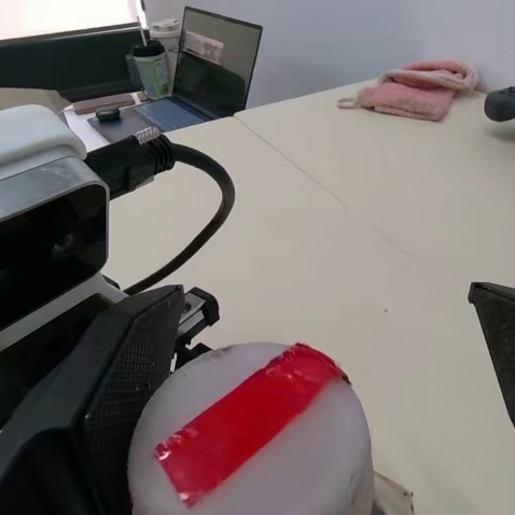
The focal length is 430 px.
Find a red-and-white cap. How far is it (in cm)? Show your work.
Location: (253, 442)
Edges: (136, 429), (367, 429)
Size in pixels = 367 - 136 = 231 px
Physical size ~ 3.9 cm
Depth = focal length * physical size / size in pixels = 430 * 3.9 / 231 = 7.3 cm
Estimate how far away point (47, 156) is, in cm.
10.3
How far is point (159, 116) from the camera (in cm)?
100.3
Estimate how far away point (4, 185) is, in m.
0.094
